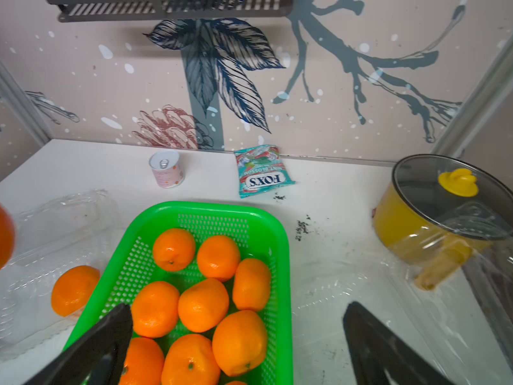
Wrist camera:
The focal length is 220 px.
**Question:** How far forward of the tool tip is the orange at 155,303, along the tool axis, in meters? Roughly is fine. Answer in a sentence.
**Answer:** The along-axis distance from the fingertips to the orange at 155,303 works out to 0.15 meters.

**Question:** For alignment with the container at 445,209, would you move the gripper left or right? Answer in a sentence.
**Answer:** To bring the tool in line with the container at 445,209, nudge it right.

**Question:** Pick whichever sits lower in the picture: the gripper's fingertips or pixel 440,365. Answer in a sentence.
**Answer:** In the picture, pixel 440,365 appears lower than the gripper's fingertips.

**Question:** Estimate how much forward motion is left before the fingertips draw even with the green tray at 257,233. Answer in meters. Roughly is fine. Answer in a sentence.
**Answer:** Projected onto the approach axis, the distance from the fingertips to the green tray at 257,233 comes to 0.25 meters.

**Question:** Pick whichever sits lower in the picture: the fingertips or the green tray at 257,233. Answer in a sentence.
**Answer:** The fingertips are lower in the picture.

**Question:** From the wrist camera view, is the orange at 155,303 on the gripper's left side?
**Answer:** yep

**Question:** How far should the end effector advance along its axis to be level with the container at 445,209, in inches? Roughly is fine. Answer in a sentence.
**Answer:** Along the tool axis, the container at 445,209 sits beyond the tool tip by 9 inches.

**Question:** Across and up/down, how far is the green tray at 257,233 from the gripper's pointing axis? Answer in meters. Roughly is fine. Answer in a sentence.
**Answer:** To line the gripper up with the green tray at 257,233 in its own frame, it should move 0.03 meters right and 0.15 meters down.

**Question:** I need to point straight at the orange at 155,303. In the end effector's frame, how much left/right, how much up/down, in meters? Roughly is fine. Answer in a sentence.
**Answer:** Aligning the claw with the orange at 155,303 in the tool frame takes 0.12 meters left and 0.19 meters down.

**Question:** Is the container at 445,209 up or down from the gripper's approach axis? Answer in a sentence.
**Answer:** For pointing at the container at 445,209, the required vertical shift in gripper coordinates is down.

